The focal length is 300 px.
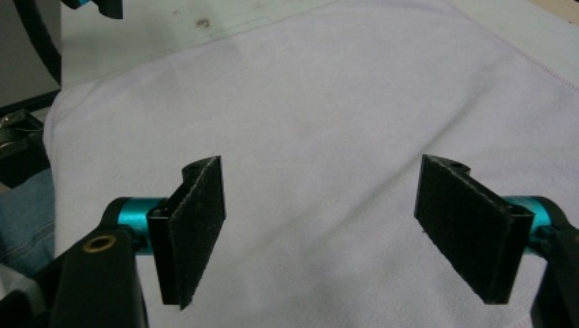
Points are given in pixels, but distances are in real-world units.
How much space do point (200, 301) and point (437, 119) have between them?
0.732 ft

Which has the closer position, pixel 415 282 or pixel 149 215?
pixel 149 215

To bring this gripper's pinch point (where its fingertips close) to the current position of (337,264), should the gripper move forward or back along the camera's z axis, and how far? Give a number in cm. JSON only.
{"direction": "forward", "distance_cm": 7.3}

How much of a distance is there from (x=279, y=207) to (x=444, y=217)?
0.134 m

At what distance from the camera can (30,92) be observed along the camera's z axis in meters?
1.219

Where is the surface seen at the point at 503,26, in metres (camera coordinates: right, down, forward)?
(0.223, -0.143, 0.307)

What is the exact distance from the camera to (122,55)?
33.7 cm

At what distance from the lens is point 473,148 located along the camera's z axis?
0.226 m

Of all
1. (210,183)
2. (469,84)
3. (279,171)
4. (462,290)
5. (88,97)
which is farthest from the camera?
(88,97)

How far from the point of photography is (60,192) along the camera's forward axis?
23.6 cm

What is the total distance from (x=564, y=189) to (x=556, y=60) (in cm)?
14.5

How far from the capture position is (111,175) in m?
0.241

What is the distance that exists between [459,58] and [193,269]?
1.013 feet

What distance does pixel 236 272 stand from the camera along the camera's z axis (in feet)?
0.616

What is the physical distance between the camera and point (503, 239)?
6.8 cm

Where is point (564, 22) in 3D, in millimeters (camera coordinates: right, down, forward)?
(282, -145, 304)

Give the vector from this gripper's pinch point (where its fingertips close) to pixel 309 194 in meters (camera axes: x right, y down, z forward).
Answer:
(0.006, 0.016, 0.102)

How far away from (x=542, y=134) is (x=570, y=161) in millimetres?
27

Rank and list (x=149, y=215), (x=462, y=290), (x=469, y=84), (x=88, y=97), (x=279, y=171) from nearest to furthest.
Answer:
(x=149, y=215) → (x=462, y=290) → (x=279, y=171) → (x=469, y=84) → (x=88, y=97)

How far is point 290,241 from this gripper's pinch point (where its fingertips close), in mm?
96

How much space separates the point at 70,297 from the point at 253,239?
5.98 inches

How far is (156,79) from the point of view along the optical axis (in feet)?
1.003

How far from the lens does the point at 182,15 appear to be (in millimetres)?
376

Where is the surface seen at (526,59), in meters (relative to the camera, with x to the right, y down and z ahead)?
(0.224, -0.098, 0.277)

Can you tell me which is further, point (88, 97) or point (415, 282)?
point (88, 97)

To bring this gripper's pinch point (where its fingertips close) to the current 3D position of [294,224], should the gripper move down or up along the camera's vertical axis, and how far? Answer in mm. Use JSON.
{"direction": "down", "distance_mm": 35}
